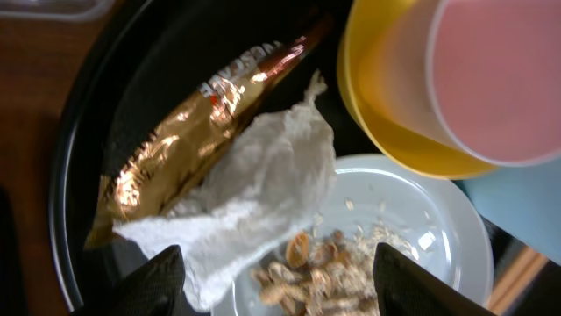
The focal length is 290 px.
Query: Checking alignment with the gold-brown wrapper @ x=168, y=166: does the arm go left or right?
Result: left
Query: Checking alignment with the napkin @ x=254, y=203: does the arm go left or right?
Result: left
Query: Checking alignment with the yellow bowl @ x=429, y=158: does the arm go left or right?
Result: right
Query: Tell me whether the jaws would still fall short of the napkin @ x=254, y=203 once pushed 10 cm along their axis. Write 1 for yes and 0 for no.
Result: 0
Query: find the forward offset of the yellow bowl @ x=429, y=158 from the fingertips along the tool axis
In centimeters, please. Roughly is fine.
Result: 6
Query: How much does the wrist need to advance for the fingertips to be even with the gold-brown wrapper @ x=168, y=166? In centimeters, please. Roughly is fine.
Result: 6
